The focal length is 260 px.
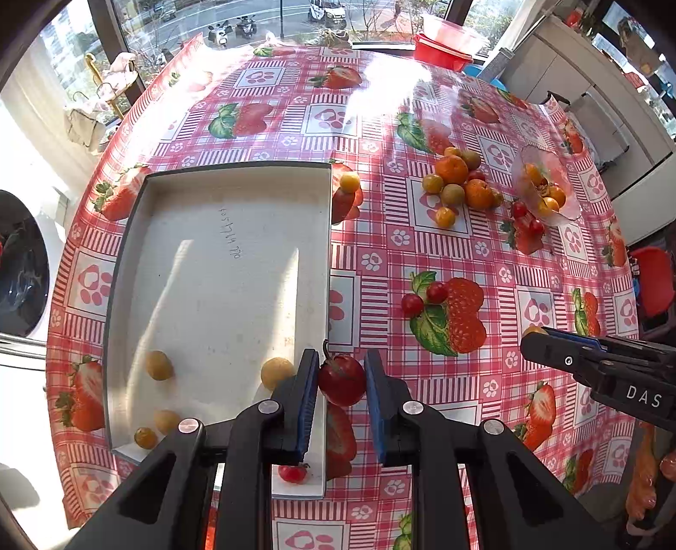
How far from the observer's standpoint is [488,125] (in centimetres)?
34.8

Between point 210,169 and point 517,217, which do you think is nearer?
point 210,169

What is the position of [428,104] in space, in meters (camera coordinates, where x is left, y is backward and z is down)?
(-0.142, -0.342, -0.274)

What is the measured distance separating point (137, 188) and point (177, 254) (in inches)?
5.13

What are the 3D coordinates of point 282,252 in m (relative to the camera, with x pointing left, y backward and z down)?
(0.051, -0.240, -0.021)

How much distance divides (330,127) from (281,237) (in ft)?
0.55

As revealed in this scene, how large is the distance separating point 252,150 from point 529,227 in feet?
1.21

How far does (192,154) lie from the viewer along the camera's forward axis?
277 mm

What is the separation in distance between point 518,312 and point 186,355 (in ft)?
1.14

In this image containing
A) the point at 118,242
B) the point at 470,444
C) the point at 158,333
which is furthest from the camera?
the point at 118,242

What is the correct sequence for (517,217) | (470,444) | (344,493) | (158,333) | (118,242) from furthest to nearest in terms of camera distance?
(517,217), (118,242), (158,333), (344,493), (470,444)

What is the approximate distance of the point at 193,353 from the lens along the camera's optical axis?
0.675 ft

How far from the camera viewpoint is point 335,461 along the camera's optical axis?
191mm

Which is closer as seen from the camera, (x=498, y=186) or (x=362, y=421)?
(x=362, y=421)

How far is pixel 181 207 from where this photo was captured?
248 millimetres

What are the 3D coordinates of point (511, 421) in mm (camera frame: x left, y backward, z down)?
(-188, -209, 156)

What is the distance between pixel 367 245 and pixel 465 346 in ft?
0.46

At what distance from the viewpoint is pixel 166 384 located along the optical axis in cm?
19.4

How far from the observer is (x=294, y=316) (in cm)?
22.4

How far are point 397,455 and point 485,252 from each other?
0.864ft

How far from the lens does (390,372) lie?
0.720 feet

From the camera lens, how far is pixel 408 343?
9.01 inches
